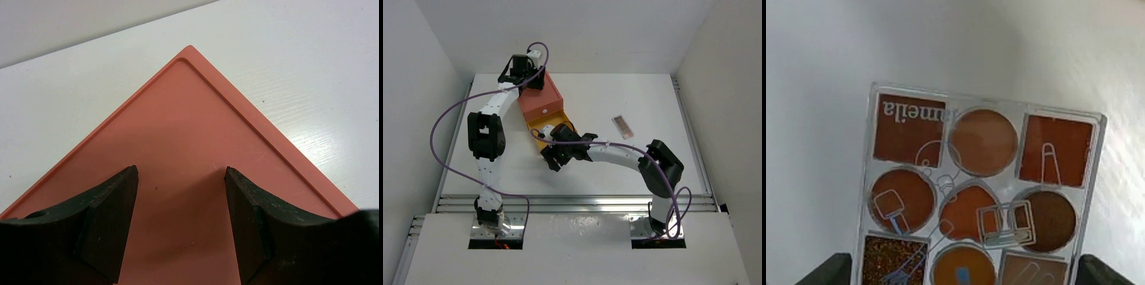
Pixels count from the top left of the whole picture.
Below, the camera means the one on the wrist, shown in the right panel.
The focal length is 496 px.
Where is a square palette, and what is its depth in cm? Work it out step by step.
Position in the image: (976, 206)
Endpoints: (862, 200), (1083, 231)
Apparent size = sqrt((1083 - 862)^2 + (231 - 200)^2) = 223 px
Physical size: about 6.1 cm
Distance from the camera = focal length * physical size / apparent size = 496 * 6.1 / 223 = 13.6 cm
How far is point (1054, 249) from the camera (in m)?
0.134
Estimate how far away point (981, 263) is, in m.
0.135
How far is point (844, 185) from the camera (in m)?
0.216
